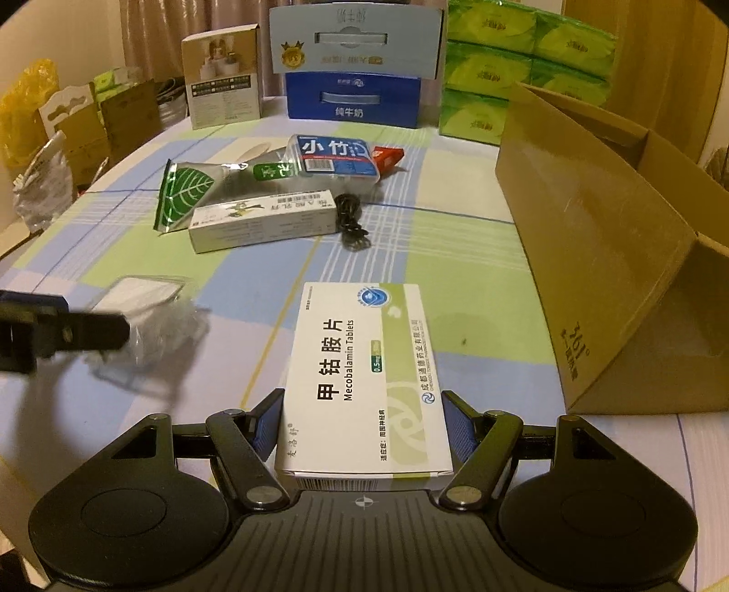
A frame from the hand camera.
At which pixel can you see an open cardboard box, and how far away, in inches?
[592, 255], 6.2 inches

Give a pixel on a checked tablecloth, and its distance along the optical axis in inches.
[479, 292], 9.6 inches

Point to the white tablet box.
[365, 378]

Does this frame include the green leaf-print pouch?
Yes

